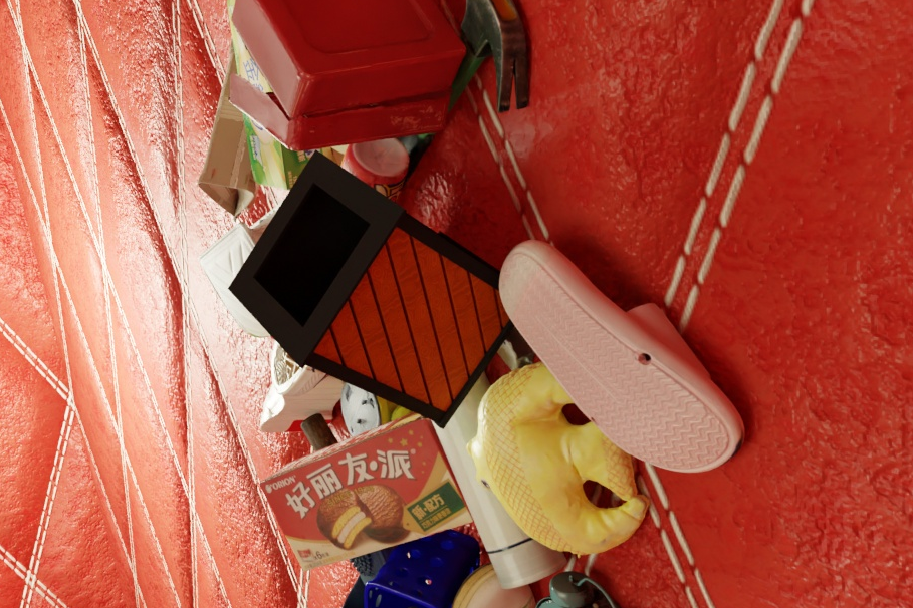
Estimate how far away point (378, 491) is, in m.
0.94
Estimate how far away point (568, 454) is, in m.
0.74
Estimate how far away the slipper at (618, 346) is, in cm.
68.6
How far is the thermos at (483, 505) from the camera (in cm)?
86.3
